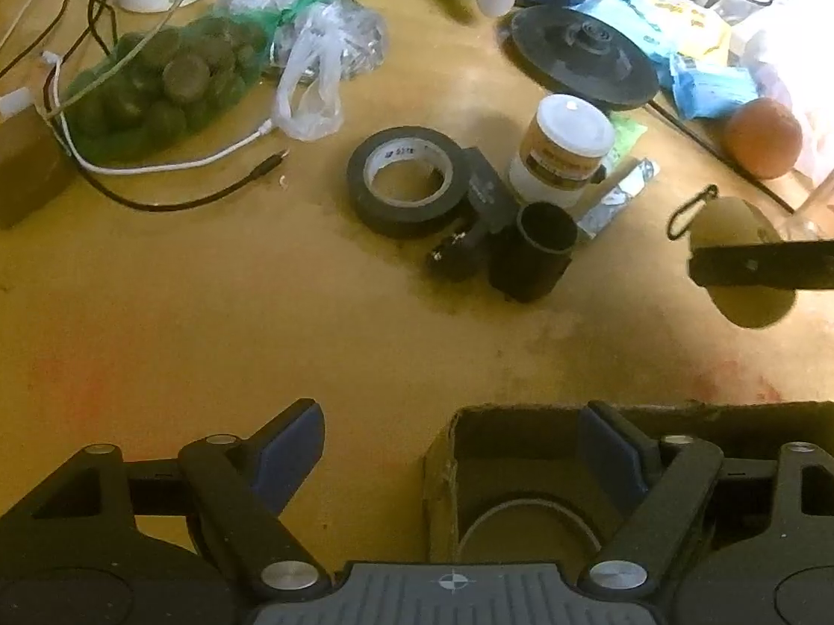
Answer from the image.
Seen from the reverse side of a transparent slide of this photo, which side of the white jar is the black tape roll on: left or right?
Right
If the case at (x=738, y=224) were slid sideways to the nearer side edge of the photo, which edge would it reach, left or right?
Right
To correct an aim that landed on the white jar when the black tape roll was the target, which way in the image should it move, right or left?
Left
